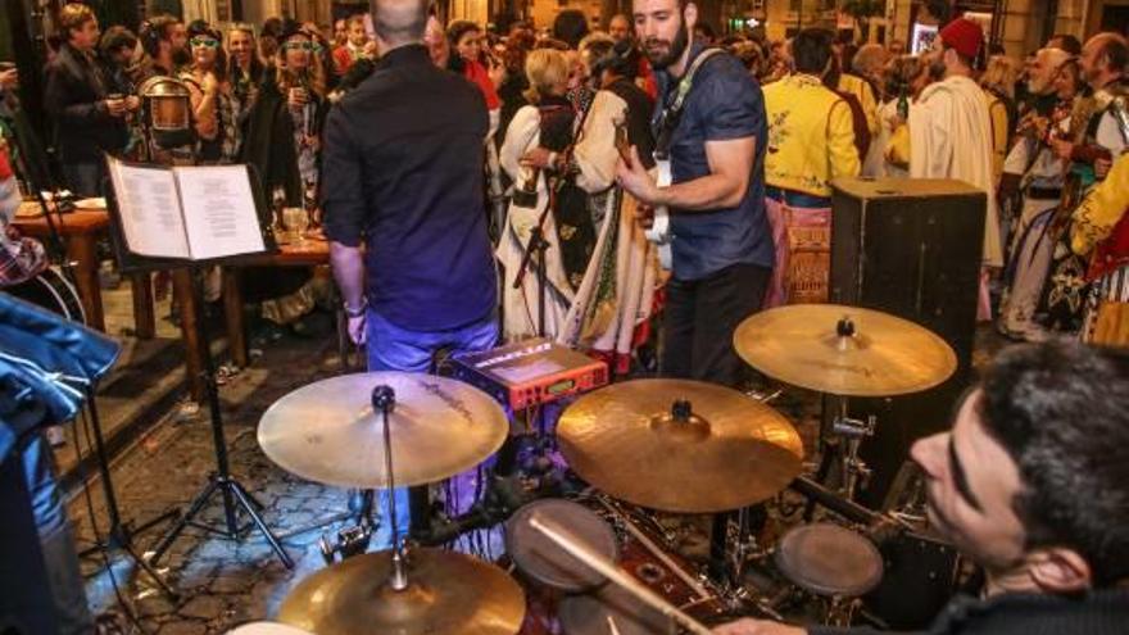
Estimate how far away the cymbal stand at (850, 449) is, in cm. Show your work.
Endpoints: (864, 413), (853, 500)
Real size ≈ 29.8 cm
Size in pixels = sqrt((864 - 853)^2 + (500 - 413)^2) = 88 px
Focal length ≈ 910 px
Distance from the camera = focal length * real size / size in pixels = 910 * 29.8 / 88 = 308.2 cm
